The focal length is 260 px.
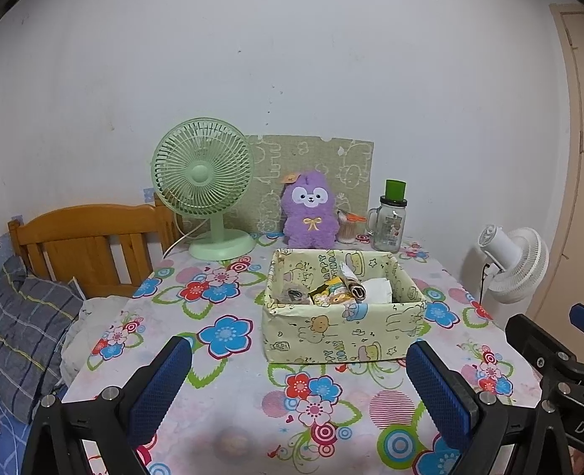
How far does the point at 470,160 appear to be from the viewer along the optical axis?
0.709m

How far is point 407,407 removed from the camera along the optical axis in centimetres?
23.4

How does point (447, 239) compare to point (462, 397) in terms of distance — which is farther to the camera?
point (447, 239)

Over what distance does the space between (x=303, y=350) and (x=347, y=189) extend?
549 mm

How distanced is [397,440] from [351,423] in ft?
0.184

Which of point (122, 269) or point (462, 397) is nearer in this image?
point (462, 397)

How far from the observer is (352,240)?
0.708 m

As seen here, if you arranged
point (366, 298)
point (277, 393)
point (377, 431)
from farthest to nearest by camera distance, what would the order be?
point (366, 298), point (277, 393), point (377, 431)

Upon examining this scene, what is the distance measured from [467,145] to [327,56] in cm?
53.4

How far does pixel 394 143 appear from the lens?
2.269ft

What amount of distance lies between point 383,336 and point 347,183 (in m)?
0.531

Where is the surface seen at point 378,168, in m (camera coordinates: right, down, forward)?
(0.252, -0.209, 0.718)

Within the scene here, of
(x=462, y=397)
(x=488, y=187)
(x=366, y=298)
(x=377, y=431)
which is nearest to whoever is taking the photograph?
(x=462, y=397)

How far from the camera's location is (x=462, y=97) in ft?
2.065

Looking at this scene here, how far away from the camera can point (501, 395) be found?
21.3cm

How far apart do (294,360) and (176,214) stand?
57.2 centimetres

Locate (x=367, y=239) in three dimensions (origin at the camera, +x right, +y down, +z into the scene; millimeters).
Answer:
(220, 4, 731)

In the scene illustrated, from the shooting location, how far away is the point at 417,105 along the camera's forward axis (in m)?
0.648

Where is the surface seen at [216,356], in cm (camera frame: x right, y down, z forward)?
(-10.6, 16.1, 31.6)

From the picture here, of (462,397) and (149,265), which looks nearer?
(462,397)

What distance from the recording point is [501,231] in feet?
2.078

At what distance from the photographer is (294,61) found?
0.599 metres

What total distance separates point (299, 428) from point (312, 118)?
27.37 inches
